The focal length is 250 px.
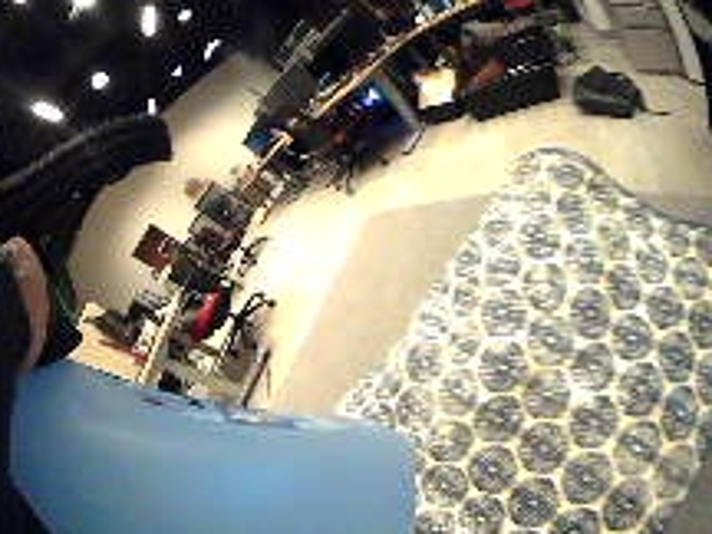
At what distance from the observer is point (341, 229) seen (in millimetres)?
1818

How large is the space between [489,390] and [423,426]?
0.06 m

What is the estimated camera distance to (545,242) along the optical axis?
170 mm

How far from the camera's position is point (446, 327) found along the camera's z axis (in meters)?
0.21

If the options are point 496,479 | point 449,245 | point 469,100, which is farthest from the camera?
point 469,100

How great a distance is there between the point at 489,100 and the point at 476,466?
1731 millimetres

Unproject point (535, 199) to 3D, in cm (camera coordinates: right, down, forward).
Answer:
(15.6, -6.3, 18.5)

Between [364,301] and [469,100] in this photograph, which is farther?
[469,100]

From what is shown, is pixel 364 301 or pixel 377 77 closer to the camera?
pixel 364 301

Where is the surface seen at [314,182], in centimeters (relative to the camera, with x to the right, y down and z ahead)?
(-47.7, -99.4, 284.7)

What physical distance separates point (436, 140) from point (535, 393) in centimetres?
185.8

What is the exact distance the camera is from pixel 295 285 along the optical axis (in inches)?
70.56

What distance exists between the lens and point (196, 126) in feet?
12.78

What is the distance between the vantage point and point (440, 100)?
1.52 meters

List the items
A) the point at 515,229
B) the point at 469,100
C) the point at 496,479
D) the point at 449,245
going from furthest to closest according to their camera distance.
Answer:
the point at 469,100 > the point at 449,245 > the point at 515,229 > the point at 496,479

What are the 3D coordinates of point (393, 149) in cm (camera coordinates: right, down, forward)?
(31.4, -98.5, 198.3)

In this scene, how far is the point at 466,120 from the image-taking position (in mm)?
1514

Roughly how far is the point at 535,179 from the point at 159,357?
5.628ft

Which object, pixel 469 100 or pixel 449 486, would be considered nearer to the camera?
pixel 449 486

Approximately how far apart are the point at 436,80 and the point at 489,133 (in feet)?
2.84

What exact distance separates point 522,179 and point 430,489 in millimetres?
287

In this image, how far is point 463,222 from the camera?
304 millimetres

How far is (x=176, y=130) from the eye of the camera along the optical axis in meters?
3.73
